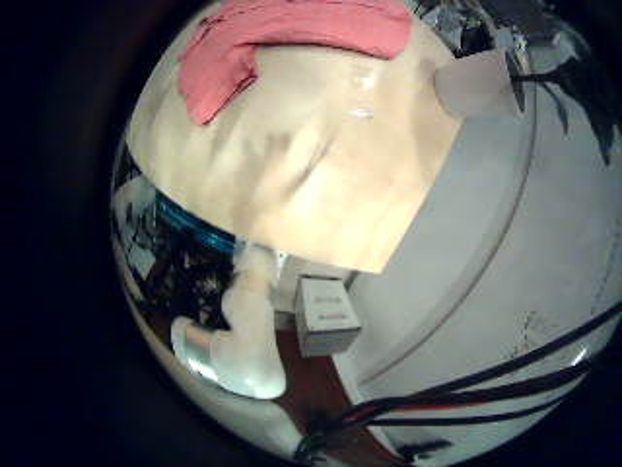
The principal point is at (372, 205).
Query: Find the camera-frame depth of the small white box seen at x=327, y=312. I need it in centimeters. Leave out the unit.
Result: 87.8
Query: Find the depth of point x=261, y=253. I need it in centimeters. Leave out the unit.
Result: 25.4
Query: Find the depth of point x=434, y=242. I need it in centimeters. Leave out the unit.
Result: 81.1
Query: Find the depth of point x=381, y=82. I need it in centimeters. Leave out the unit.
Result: 26.5
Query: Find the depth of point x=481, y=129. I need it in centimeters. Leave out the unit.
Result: 77.0
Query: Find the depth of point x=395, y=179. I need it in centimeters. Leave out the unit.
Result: 36.1
